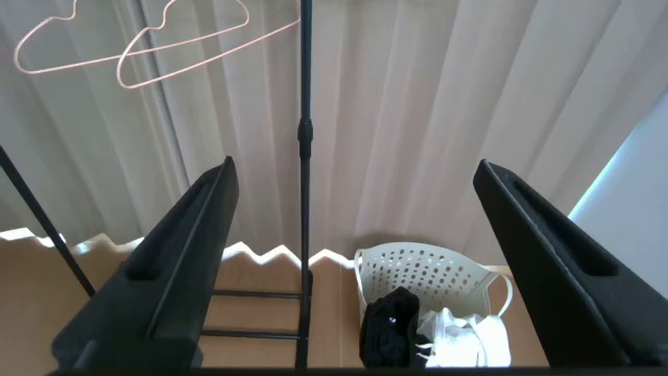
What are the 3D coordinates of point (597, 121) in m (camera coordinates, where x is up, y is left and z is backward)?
(0.209, -0.814, -1.028)

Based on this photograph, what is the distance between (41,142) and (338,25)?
3.406 ft

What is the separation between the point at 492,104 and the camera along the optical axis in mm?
991

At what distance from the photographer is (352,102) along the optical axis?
39.41 inches

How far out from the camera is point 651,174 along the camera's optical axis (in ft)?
3.23

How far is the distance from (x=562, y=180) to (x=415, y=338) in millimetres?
790

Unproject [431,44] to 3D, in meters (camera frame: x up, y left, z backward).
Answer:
(0.377, -0.256, -0.875)

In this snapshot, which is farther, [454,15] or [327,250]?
[327,250]

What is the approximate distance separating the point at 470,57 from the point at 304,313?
994 mm

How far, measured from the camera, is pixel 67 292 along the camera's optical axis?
128.4cm

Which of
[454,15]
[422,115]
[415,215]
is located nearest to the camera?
[454,15]

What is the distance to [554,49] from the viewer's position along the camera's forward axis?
879 mm

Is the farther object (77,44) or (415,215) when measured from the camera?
(415,215)

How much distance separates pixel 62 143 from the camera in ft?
3.55

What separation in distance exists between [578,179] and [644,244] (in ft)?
0.92

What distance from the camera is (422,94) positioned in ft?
3.18

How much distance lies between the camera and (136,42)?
85.5 centimetres

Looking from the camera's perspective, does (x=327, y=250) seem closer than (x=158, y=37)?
No

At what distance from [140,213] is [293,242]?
596 millimetres

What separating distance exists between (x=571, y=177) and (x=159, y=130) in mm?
1371

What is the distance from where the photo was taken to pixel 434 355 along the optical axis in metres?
0.87

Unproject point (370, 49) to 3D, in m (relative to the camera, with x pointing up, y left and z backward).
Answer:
(0.368, -0.098, -0.888)

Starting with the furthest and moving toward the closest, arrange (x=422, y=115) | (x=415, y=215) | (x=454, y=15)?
1. (x=415, y=215)
2. (x=422, y=115)
3. (x=454, y=15)
